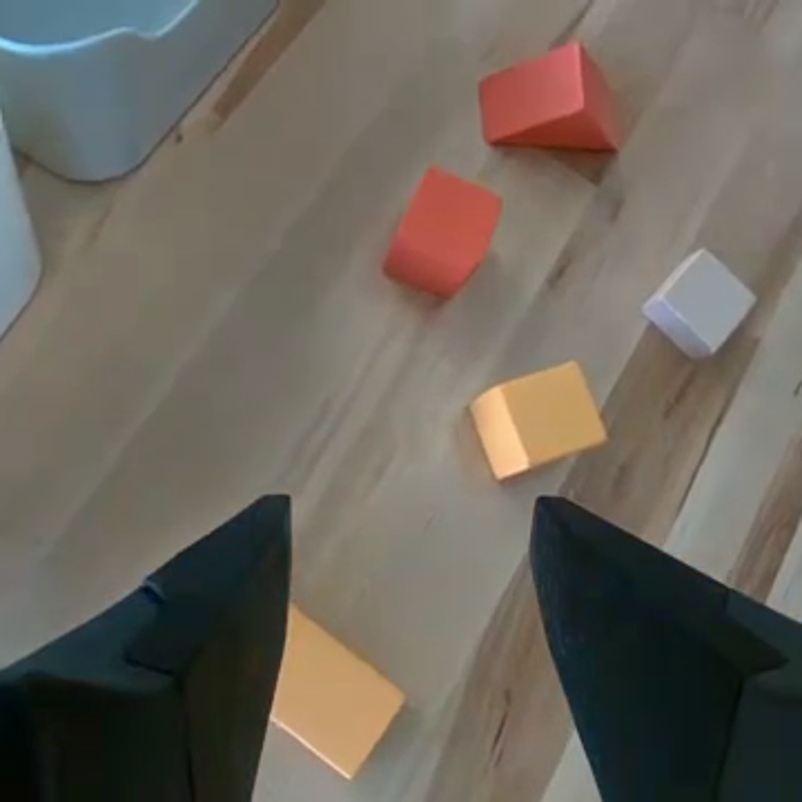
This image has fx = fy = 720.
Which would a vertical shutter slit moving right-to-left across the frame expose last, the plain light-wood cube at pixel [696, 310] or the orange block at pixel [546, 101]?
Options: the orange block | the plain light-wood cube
the orange block

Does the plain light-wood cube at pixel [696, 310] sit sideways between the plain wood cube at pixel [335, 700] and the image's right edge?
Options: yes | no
yes

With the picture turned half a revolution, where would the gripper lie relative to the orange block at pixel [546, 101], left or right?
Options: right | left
right

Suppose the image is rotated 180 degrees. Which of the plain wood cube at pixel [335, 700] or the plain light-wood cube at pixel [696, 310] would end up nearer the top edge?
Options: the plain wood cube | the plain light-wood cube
the plain wood cube

